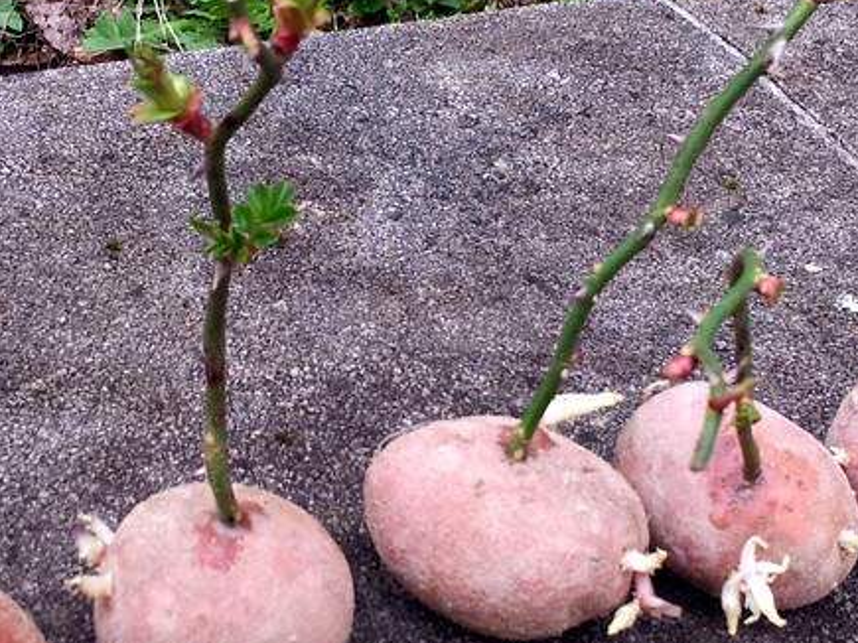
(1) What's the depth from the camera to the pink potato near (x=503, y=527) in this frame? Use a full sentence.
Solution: From where the picture was taken, the pink potato near (x=503, y=527) is about 58.1 cm away.
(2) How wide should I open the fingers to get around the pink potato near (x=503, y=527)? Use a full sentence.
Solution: The width across the pink potato near (x=503, y=527) works out to 5.5 cm.
